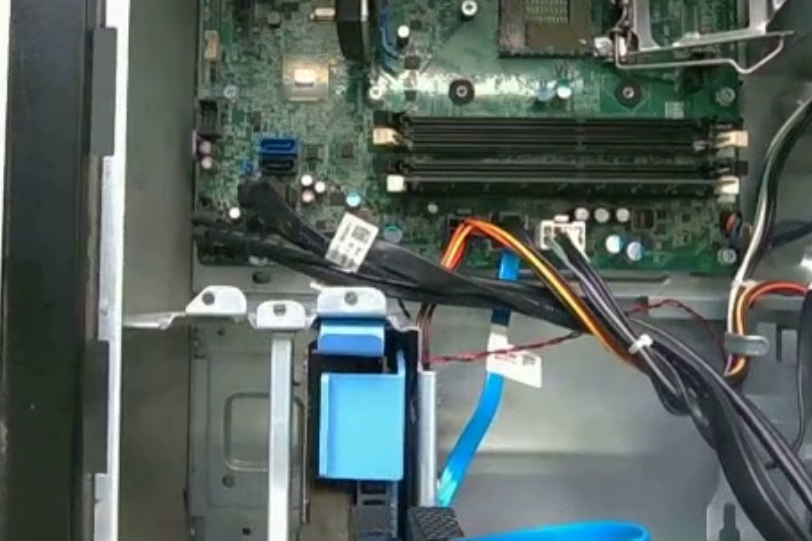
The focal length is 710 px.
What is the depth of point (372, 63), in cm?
32.3
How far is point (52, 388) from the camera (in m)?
0.163
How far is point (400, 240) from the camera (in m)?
0.318
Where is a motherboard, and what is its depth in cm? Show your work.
Pixel: (434, 49)
Endpoints: (200, 33), (728, 53)
Size in pixels = sqrt((728 - 200)^2 + (53 - 33)^2) = 528 px
Real size ≈ 23.5 cm
Depth = focal length * real size / size in pixels = 710 * 23.5 / 528 = 31.6 cm
